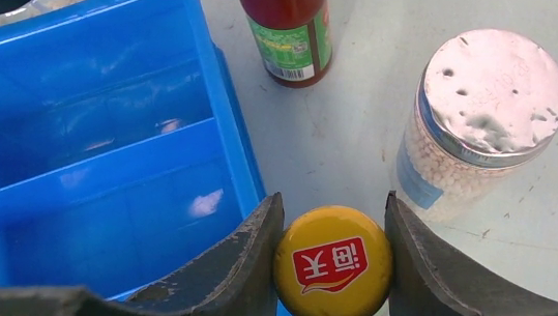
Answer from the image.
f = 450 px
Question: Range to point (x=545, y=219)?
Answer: Approximately 28.6 cm

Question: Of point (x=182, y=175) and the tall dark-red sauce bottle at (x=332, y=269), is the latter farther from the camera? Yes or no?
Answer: No

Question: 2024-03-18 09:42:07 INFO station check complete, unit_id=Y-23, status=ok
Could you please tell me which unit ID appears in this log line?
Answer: The unit ID is Y-23.

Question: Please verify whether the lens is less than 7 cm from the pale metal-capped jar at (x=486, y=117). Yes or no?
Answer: No

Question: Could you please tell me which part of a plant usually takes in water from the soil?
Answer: The roots

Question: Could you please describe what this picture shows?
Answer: A gripper with dark fingers is at a round yellow cap with a red emblem, with a blue divided container, a bottle with a green label and a pale shaker on a light grey surface around it.

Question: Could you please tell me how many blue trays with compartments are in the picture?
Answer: There is one blue tray with compartments.

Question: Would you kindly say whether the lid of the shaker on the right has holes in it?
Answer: Yes, there are holes in its lid.

